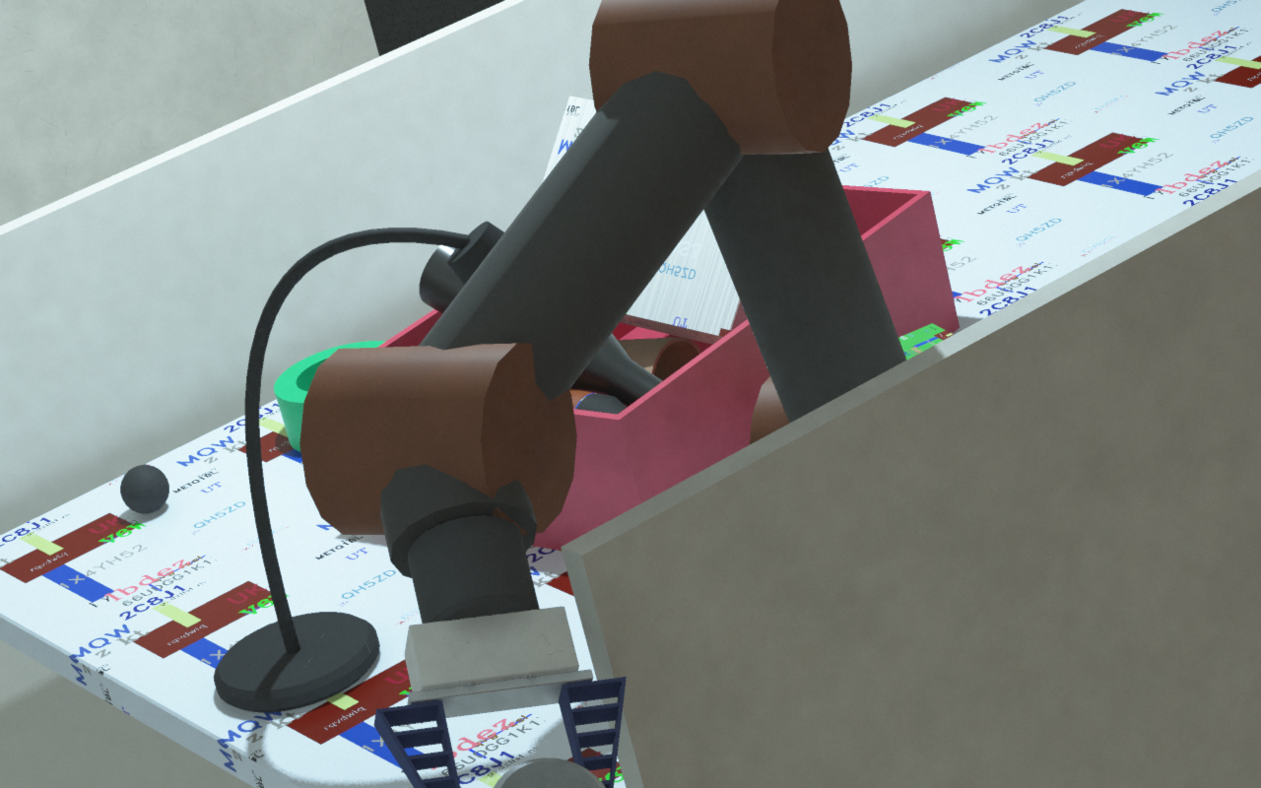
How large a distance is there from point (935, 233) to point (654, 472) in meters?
0.373

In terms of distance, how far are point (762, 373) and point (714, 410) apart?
0.060 metres

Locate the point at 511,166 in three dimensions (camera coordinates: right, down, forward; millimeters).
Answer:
(-106, -203, 3238)

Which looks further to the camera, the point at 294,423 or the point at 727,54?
the point at 294,423

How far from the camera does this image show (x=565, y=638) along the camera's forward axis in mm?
1964

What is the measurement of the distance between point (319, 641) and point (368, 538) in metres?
0.198

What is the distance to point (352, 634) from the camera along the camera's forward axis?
261.1 centimetres

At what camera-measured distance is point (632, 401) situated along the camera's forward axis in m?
2.690

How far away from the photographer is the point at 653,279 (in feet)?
9.210

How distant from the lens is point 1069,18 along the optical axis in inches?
138.17

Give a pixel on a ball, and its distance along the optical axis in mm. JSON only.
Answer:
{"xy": [145, 489], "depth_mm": 2917}

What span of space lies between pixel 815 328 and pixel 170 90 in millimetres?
2241

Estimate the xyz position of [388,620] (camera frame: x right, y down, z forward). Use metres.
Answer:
(-0.178, 0.166, 2.661)

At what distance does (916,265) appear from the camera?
2.848 meters

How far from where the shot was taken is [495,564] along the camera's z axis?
196.7cm

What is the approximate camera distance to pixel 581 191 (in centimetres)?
204.8

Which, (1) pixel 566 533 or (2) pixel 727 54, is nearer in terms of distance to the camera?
(2) pixel 727 54

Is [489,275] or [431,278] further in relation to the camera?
[431,278]
